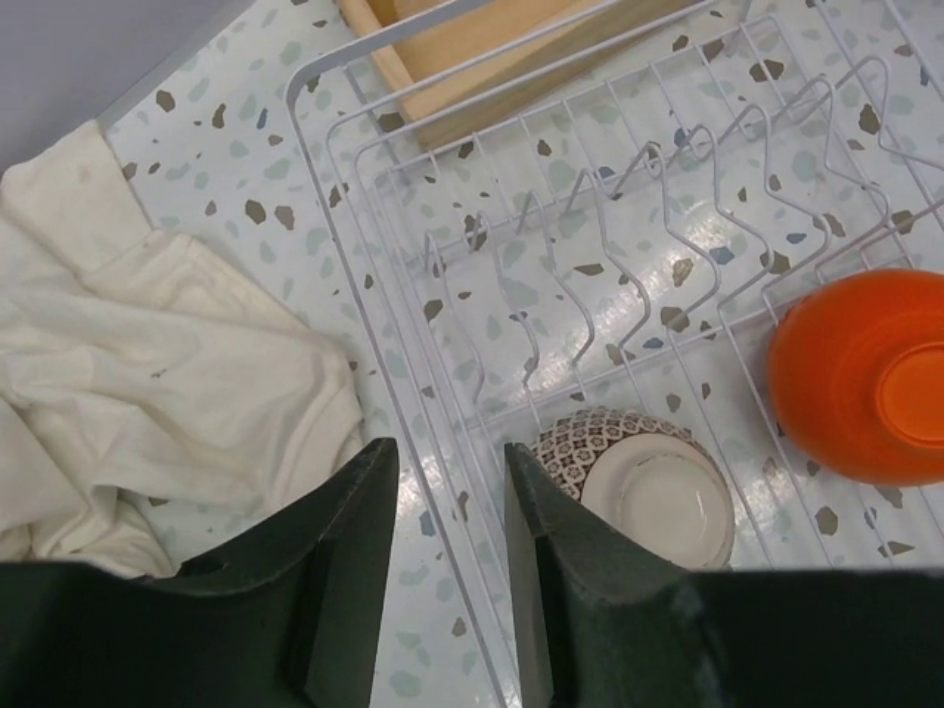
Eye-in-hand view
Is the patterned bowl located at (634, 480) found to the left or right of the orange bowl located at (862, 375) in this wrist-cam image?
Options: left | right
left
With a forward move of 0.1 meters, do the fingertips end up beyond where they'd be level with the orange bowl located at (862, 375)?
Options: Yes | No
Yes
